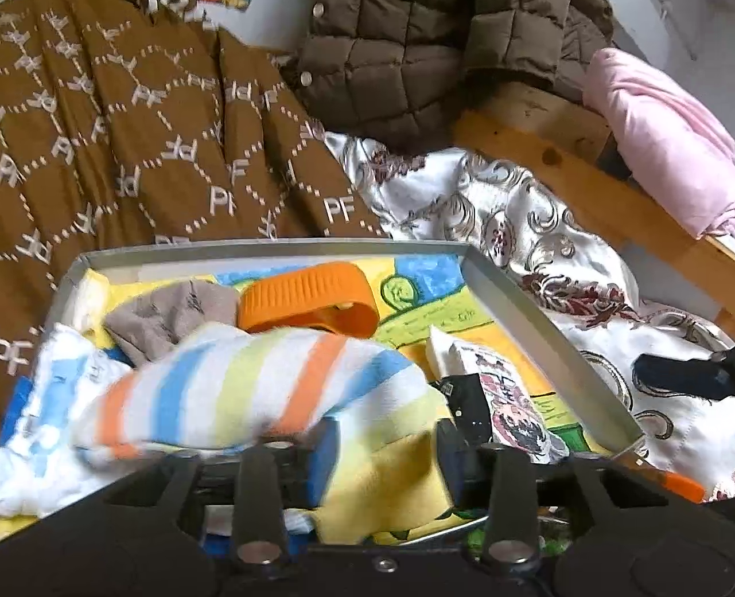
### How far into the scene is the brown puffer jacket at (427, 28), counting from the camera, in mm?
Its depth is about 589 millimetres.

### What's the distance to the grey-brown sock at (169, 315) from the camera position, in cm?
It's roughly 24.6 centimetres from the lens.

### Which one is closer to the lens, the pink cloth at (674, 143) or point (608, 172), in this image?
The pink cloth at (674, 143) is in front.

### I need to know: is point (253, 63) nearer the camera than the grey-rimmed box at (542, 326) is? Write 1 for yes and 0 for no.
0

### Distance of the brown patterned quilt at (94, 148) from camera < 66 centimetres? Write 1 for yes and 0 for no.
1

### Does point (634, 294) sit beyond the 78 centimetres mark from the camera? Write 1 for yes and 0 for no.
0

